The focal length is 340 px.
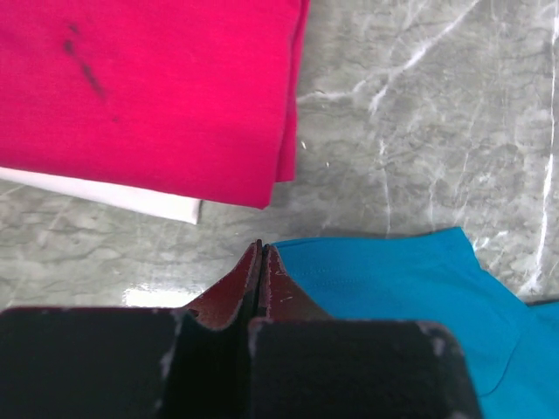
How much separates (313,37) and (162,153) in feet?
0.458

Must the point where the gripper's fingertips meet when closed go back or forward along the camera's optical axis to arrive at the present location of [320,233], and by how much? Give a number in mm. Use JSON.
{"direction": "forward", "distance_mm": 91}

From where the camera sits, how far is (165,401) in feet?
0.111

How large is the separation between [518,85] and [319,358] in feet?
0.958

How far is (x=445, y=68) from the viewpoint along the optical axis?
23.8 cm

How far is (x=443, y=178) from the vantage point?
0.804 ft

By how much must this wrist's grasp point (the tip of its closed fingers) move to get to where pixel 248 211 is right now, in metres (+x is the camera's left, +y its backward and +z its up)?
(0.014, -0.085, 0.018)

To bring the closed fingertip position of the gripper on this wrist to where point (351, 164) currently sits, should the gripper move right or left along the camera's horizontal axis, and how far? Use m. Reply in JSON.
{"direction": "right", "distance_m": 0.057}

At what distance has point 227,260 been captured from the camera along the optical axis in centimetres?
23.6

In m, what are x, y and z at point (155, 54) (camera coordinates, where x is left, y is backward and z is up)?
(0.052, -0.144, 0.067)

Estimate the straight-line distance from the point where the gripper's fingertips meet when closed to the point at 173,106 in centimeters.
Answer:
7.5

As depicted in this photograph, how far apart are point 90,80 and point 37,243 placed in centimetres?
13.8

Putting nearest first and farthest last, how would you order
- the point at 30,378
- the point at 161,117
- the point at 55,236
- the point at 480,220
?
the point at 30,378 < the point at 161,117 < the point at 55,236 < the point at 480,220

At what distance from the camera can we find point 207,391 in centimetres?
5.2

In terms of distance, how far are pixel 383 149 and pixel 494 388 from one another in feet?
0.710

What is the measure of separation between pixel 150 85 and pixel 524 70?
0.842 ft

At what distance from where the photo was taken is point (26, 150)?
0.147 meters

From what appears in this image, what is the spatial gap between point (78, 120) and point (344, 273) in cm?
19.0

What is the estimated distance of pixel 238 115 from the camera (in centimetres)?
15.8

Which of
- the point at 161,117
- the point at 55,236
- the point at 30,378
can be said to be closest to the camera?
the point at 30,378

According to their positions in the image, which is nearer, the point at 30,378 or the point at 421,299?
the point at 30,378

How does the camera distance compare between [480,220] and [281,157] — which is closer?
[281,157]

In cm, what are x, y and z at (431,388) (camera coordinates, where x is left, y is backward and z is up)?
(-1.3, -2.9, -1.5)

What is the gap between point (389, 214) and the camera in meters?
0.243

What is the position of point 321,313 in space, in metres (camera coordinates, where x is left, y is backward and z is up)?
(-0.010, -0.078, -0.023)

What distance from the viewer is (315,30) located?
0.228 meters

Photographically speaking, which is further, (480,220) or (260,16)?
(480,220)
